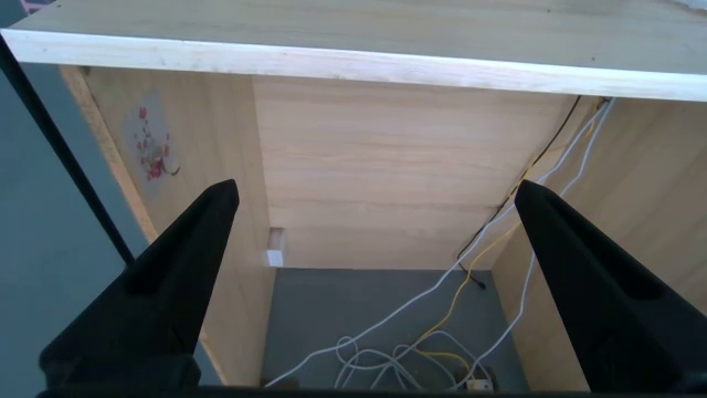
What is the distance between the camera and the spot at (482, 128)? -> ~0.819 meters.
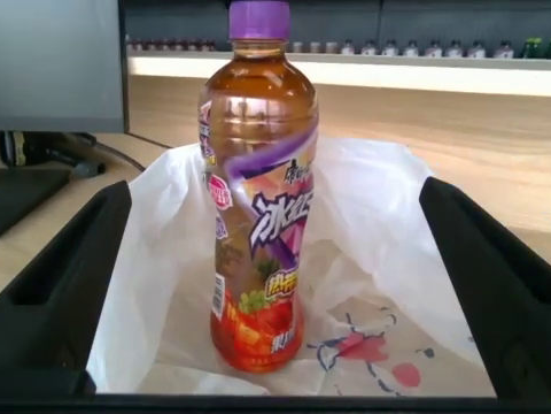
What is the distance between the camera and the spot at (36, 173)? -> ~0.503 meters.
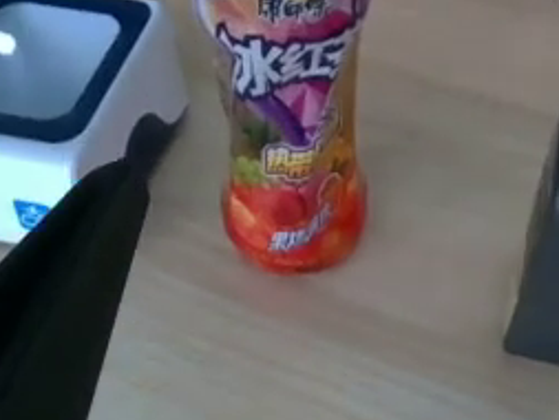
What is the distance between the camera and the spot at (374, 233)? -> ~0.339 meters.
